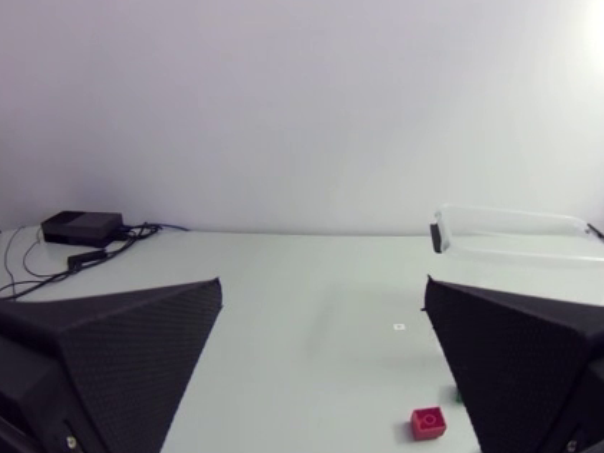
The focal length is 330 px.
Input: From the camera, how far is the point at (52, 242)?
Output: Roughly 72.0 cm
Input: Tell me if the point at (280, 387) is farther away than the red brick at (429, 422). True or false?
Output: True
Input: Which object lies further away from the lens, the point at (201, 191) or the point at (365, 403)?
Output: The point at (201, 191)
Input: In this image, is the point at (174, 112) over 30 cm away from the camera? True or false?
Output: True
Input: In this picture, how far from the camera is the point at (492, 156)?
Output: Roughly 75.2 cm
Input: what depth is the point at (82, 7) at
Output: Roughly 61.9 cm
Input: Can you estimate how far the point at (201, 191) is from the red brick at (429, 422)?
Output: Roughly 72.9 cm
